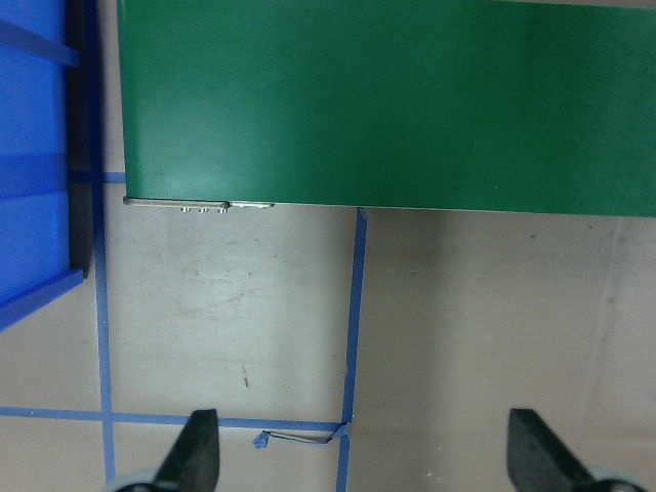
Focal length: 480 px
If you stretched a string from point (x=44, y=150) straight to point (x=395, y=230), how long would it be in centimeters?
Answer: 30.0 centimeters
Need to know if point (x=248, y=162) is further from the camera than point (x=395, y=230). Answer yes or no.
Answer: no
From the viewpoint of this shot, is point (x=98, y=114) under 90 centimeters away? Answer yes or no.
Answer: yes
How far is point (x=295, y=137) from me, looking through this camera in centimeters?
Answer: 34.9 centimeters
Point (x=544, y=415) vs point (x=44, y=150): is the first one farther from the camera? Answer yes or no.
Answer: yes
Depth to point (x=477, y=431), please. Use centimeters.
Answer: 48.5 centimeters
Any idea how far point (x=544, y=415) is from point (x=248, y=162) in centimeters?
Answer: 38.6 centimeters
